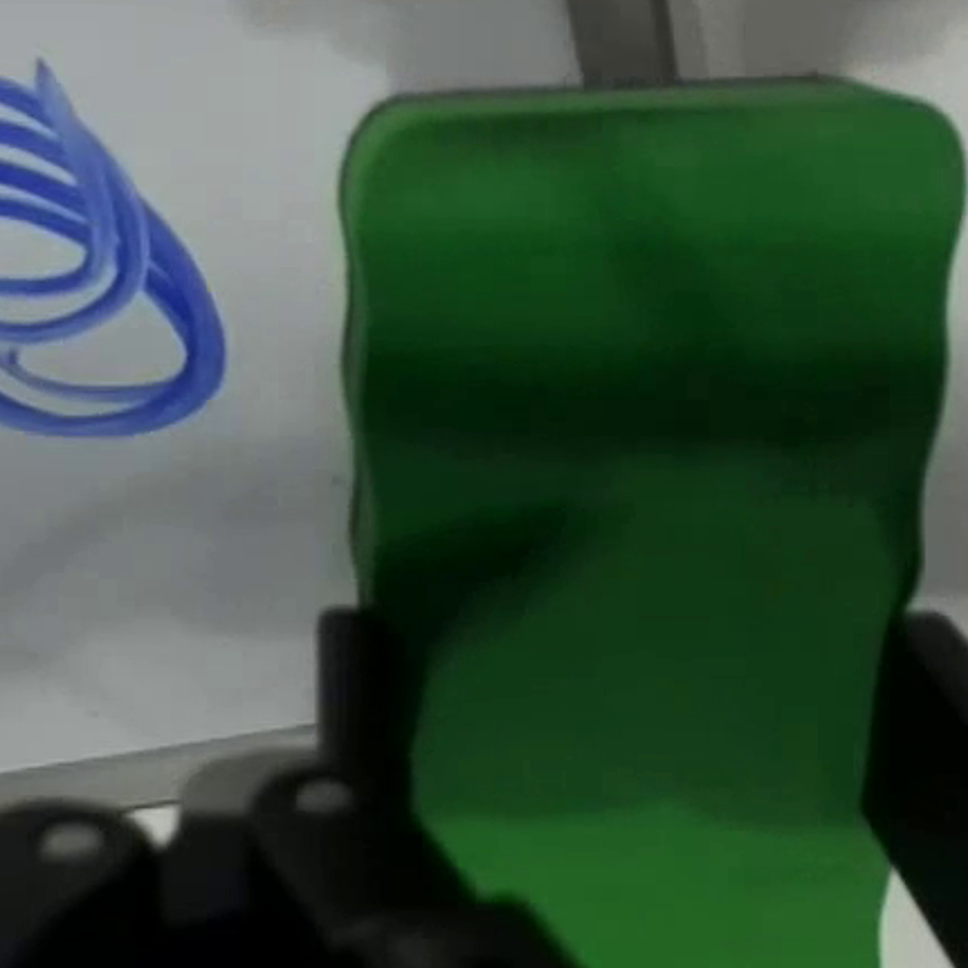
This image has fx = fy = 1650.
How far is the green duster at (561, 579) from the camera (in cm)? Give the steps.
Physical size ≈ 5.4 cm
Endpoints: (361, 585), (920, 571)
Size in the image = √((920 - 361)² + (585 - 571)²) = 559 px
Distance from the camera = focal length × physical size / size in the image = 1650 × 5.4 / 559 = 15.9 cm
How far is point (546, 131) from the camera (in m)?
0.14
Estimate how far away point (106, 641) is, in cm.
30.4
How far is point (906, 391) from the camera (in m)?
0.15
